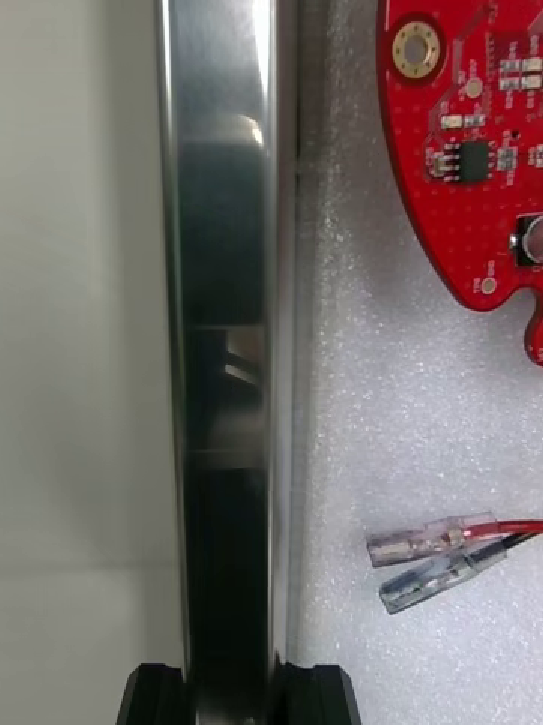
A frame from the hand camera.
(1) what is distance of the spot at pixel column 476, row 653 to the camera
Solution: 136 mm.
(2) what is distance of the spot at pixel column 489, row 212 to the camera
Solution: 101 mm.
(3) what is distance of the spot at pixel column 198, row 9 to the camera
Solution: 64 mm.
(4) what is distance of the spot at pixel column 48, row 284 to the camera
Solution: 102 mm.
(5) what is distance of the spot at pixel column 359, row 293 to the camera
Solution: 113 mm.
